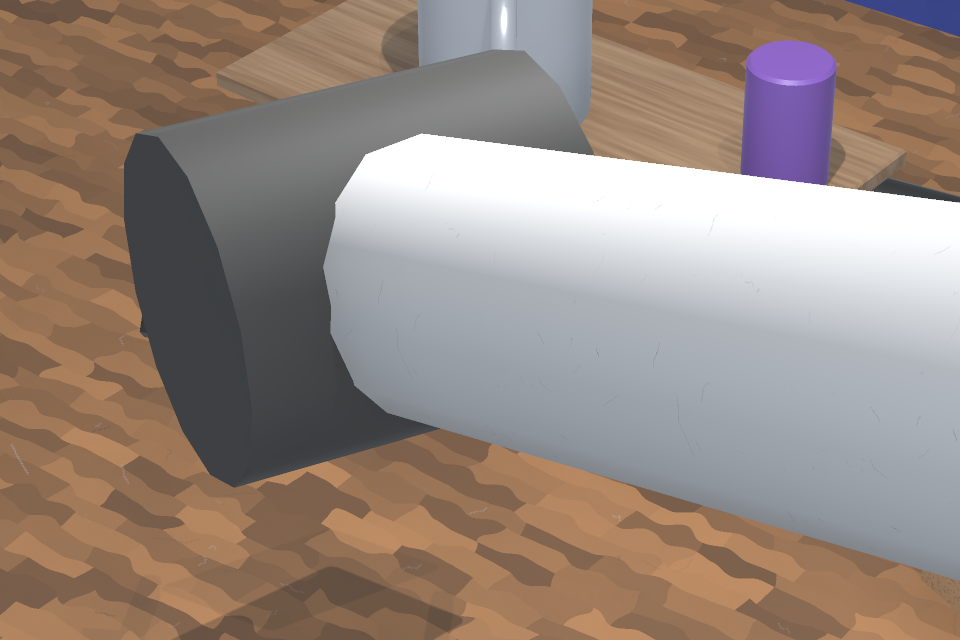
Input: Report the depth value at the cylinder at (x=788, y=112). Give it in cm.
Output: 99.2
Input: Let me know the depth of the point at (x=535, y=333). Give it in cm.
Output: 52.2
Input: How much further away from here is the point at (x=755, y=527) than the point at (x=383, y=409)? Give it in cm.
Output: 43.0
